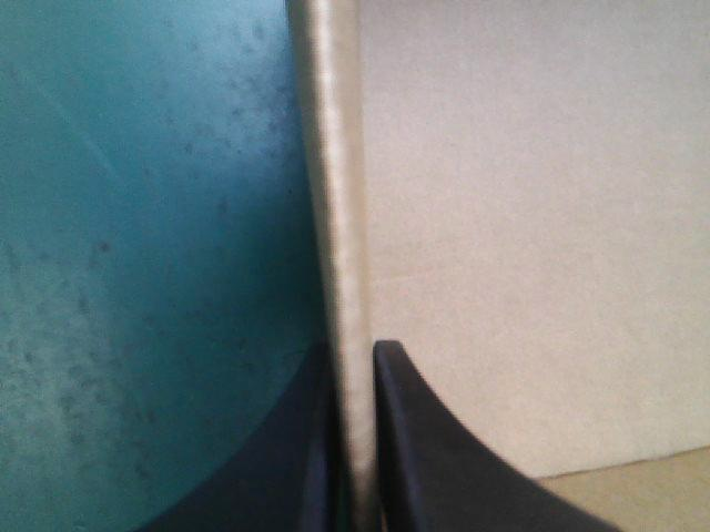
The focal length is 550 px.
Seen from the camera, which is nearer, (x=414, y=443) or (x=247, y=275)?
(x=414, y=443)

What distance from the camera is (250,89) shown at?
0.168 meters

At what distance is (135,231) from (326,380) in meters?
0.097

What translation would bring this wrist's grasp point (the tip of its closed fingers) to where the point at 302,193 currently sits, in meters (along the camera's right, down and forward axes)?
(-0.017, -0.046, 0.053)

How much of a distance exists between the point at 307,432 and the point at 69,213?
120 mm

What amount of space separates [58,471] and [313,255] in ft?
0.340

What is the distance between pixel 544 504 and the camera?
2.42 inches

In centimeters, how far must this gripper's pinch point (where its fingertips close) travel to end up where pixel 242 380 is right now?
7.0

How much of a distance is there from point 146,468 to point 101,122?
10.9 centimetres

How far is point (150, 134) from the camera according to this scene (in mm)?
165

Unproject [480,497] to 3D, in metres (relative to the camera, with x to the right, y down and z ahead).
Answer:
(0.015, 0.030, 0.064)

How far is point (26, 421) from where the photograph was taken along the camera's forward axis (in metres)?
0.169

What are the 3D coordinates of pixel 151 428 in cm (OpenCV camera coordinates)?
(-6.3, 6.0, 17.5)

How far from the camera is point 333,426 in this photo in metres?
0.089

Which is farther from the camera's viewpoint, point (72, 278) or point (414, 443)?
point (72, 278)

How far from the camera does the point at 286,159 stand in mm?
171

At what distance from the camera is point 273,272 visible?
175 mm

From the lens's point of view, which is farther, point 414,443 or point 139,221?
point 139,221

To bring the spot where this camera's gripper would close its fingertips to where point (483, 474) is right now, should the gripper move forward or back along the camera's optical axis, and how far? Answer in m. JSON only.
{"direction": "back", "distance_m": 0.051}

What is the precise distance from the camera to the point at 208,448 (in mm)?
178

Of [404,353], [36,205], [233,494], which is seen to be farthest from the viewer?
[36,205]

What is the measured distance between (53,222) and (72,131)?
1.08 inches

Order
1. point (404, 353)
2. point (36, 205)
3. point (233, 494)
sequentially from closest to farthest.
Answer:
point (233, 494), point (404, 353), point (36, 205)

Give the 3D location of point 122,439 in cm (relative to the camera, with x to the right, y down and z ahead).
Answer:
(-7.2, 6.3, 17.4)

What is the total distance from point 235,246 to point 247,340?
0.031 meters

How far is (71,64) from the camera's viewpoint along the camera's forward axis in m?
0.161

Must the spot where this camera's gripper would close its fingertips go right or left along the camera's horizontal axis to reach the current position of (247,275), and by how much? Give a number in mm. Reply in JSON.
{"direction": "left", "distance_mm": 34}
